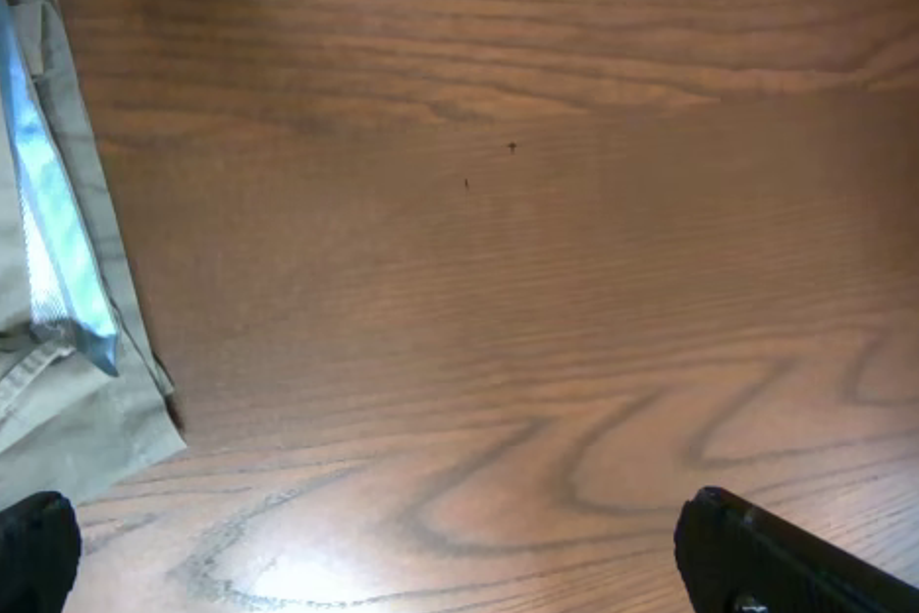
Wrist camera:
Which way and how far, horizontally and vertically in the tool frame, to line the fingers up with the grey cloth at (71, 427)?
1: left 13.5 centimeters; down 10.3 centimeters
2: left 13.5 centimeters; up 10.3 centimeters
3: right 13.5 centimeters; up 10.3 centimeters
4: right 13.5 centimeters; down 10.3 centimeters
1
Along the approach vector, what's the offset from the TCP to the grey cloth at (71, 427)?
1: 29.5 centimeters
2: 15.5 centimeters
2
